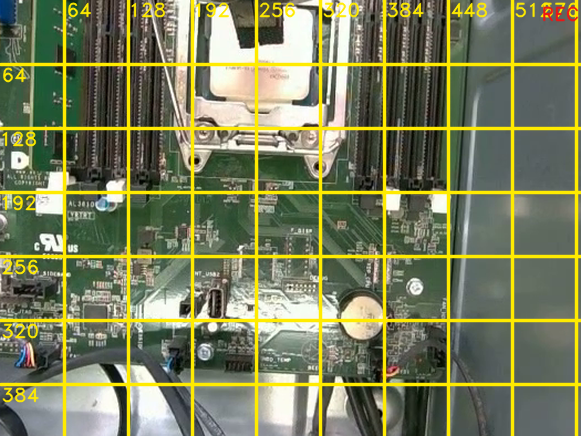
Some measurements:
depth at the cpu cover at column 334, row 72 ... 19 centimeters
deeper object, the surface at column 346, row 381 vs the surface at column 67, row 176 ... The surface at column 346, row 381
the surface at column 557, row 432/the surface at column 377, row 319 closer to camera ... The surface at column 557, row 432
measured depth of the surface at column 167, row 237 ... 20 centimeters
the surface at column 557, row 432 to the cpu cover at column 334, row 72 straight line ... 15 centimeters
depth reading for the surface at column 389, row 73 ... 19 centimeters
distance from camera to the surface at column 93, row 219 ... 20 centimeters
